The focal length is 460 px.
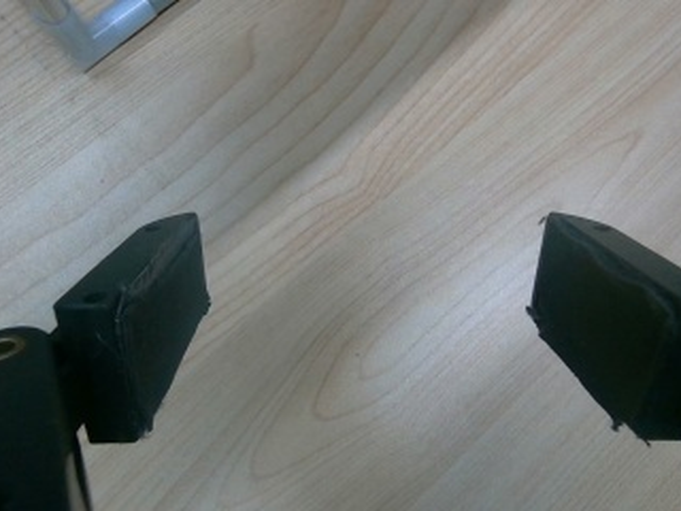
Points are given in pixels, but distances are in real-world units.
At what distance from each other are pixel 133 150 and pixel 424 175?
11.0cm

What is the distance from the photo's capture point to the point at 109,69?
172 millimetres

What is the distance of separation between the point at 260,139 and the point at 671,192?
0.169 m

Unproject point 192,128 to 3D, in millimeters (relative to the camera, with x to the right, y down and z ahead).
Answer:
(-56, -48, 173)

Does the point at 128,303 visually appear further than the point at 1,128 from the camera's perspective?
No

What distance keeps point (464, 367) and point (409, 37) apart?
0.434ft

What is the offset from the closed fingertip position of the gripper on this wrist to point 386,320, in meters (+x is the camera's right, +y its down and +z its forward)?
(0.007, 0.018, 0.059)

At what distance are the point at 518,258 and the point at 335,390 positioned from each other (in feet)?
0.283

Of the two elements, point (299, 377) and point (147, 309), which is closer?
point (147, 309)

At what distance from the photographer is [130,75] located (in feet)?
0.566

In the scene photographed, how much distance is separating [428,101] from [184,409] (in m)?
0.148

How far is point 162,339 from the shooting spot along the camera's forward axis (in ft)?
0.275

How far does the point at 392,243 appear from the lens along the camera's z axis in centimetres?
17.5

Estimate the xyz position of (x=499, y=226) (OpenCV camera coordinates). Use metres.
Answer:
(0.062, -0.011, 0.180)

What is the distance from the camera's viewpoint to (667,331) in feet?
0.232

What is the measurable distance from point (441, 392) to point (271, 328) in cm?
6.7

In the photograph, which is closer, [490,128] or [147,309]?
[147,309]

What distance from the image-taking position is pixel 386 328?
171 mm

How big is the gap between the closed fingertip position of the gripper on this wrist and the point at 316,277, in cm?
6.1

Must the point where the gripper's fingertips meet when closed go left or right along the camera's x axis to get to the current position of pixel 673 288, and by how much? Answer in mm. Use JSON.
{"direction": "right", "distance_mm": 43}

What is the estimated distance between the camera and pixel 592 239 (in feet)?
0.294

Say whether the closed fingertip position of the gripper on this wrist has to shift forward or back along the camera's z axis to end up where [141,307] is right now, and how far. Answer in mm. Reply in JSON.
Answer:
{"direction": "back", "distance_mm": 36}

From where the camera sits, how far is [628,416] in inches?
3.10

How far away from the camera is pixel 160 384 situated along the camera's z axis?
0.083 m

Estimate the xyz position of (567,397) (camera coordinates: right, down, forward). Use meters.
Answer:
(0.086, 0.054, 0.175)
